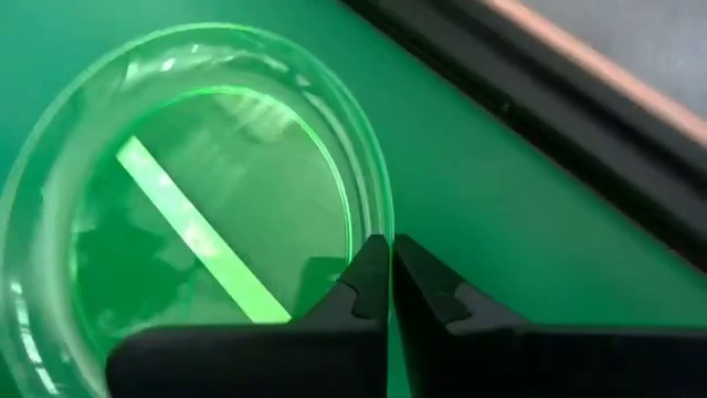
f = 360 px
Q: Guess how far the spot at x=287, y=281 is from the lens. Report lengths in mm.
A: Roughly 117 mm
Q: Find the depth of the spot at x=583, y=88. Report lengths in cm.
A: Roughly 9.5 cm
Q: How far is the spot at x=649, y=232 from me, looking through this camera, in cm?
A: Roughly 9.6 cm
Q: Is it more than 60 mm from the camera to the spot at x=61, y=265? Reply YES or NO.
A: YES
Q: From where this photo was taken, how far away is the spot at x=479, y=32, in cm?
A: Roughly 10.5 cm
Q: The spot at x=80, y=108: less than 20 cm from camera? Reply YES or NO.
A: YES
